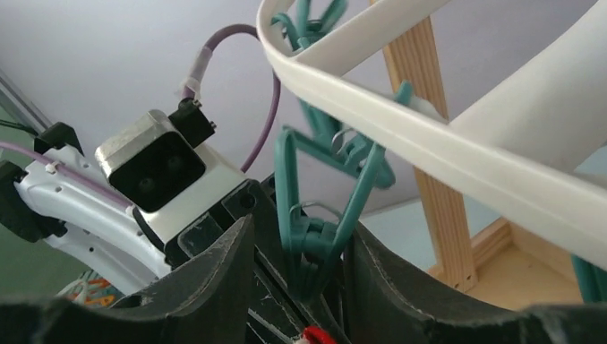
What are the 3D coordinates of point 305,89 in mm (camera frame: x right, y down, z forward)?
(1, -34, 160)

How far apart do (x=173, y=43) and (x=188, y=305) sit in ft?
2.09

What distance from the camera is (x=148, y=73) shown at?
662 millimetres

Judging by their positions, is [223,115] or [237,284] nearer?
[237,284]

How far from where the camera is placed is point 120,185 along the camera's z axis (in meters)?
0.18

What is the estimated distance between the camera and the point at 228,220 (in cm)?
19.4

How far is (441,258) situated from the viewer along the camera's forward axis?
1.587 feet

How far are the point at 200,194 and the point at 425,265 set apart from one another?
482mm

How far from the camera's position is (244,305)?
0.381 feet

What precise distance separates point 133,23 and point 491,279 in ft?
2.16

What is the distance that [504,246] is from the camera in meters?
0.55

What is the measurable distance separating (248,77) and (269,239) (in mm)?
516

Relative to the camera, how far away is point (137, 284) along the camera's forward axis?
0.46 meters

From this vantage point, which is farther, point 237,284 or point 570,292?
point 570,292

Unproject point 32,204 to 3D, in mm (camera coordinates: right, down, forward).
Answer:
(-268, 32, 376)

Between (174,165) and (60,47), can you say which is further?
(60,47)

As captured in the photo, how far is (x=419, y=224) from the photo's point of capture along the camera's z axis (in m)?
0.67

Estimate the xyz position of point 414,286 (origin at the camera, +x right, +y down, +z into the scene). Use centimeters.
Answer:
(2.4, 2.4, 8.1)

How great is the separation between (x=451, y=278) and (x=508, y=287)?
0.267ft

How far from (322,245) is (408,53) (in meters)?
0.26

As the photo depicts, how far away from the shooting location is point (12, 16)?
0.61 meters

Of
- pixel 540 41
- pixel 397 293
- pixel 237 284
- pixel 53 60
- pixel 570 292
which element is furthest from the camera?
pixel 53 60

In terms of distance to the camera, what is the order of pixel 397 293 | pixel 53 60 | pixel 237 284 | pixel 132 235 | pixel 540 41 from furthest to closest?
1. pixel 53 60
2. pixel 540 41
3. pixel 132 235
4. pixel 237 284
5. pixel 397 293
